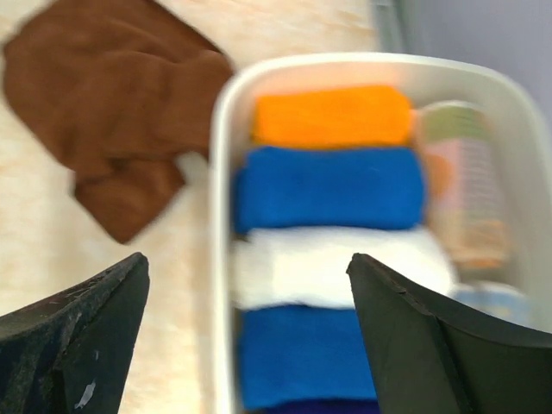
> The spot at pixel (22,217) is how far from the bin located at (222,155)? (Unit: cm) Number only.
19.1
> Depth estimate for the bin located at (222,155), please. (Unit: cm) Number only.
26.9
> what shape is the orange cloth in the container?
a rolled-up cylinder, roughly
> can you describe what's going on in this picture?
a gripper with two black fingers is hovering over a white container that has rolled-up cloths in orange, blue and white, plus some patterned ones along the right side. a crumpled brown cloth lies on the pale surface to the left of it. the whole shot is a bit blurry.
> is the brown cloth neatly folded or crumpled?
it's crumpled and lying loosely on the surface.
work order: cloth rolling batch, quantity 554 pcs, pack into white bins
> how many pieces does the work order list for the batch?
554 pcs
